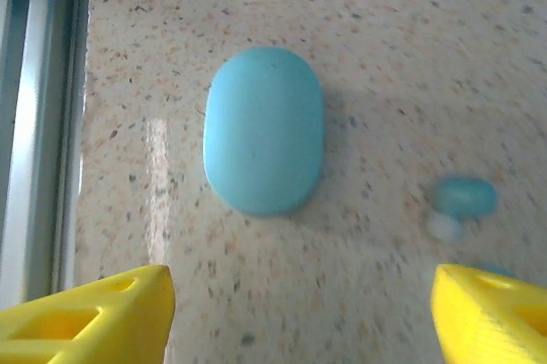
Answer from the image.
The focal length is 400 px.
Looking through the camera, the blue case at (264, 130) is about 0.131 m away.
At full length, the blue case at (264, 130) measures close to 0.058 m.
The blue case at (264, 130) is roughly 0.040 m across.
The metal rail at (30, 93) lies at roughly 0.164 m from the camera.
